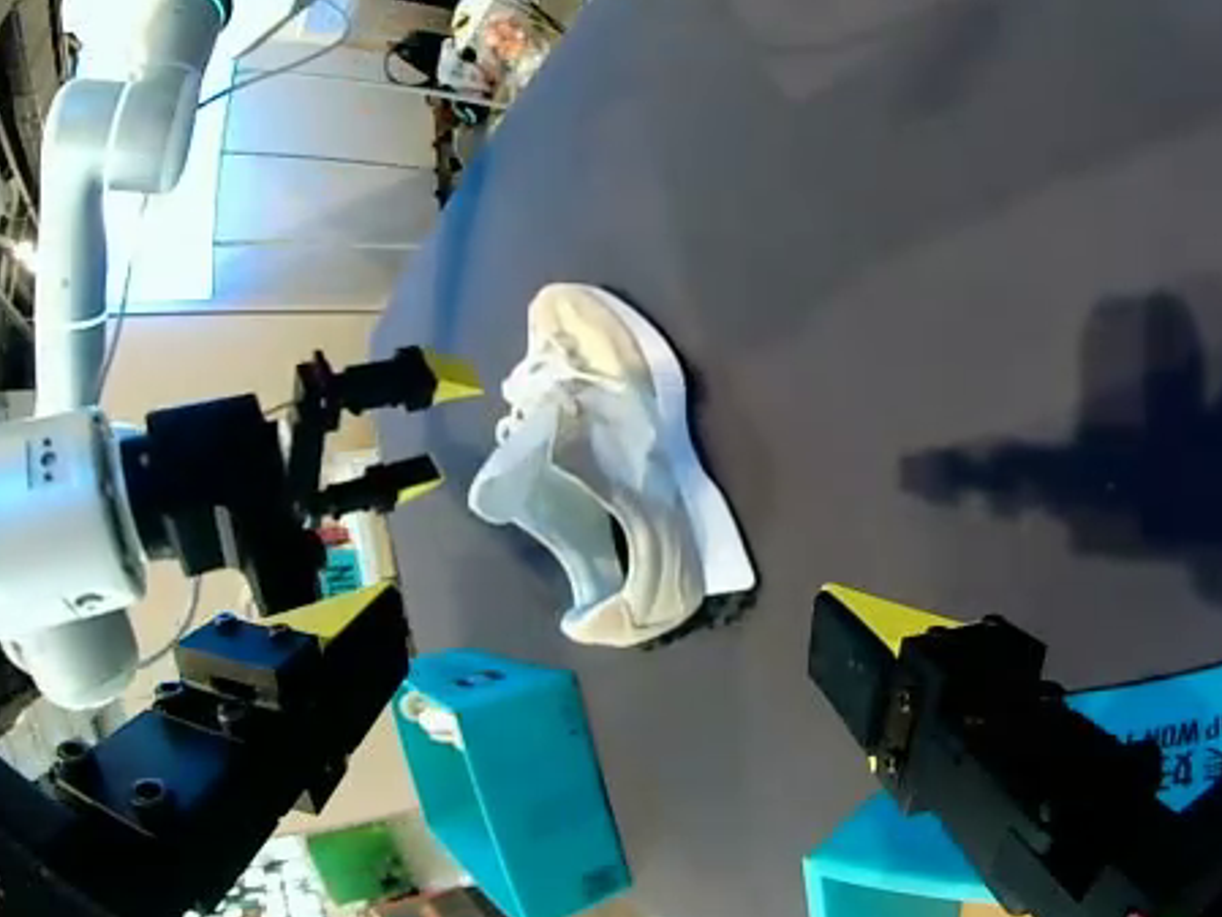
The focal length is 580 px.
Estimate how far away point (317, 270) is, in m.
2.217
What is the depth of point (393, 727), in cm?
212.2
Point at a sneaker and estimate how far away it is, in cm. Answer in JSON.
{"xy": [594, 466], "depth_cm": 34.8}
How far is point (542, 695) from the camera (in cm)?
52.6
